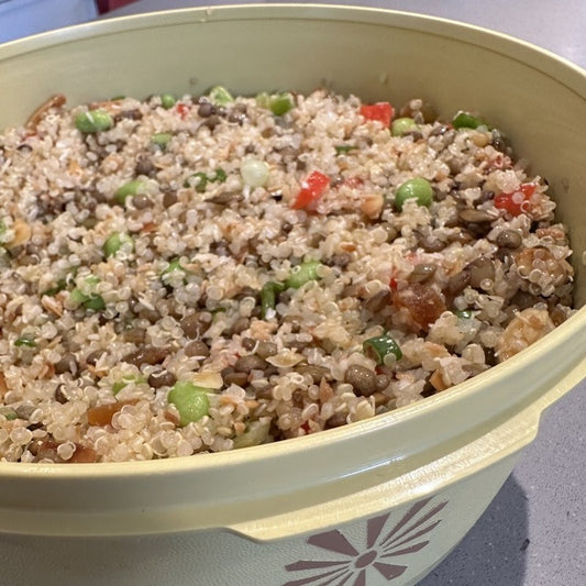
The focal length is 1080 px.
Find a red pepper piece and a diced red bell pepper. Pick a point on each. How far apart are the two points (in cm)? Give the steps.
Red pepper piece: at (311, 190), depth ≈ 31.3 cm
Diced red bell pepper: at (515, 199), depth ≈ 29.4 cm
Difference in the image plane ≈ 5.6 cm
Depth difference = 31.3 − 29.4 = 1.9 cm
Total distance = √(difference in the image plane² + depth difference²) = √(5.6² + 1.9²) = 5.9 cm
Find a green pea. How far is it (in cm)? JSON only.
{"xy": [189, 401], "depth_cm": 24.9}
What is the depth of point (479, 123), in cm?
32.5
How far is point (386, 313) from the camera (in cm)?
27.6
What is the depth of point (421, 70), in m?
0.342
